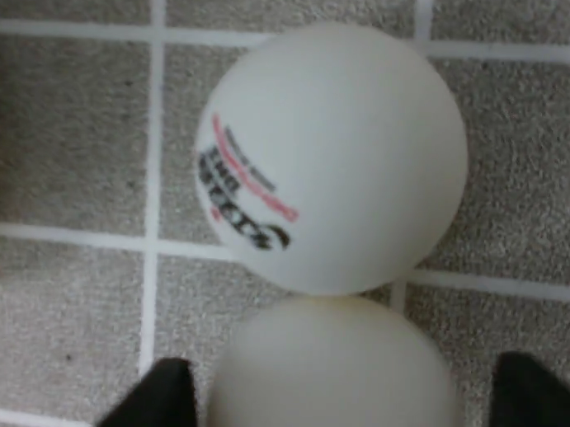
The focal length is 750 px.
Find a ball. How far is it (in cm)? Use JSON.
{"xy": [334, 142], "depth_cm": 9.6}
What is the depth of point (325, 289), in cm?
10.6
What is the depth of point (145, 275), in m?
0.147
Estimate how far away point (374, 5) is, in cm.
13.0
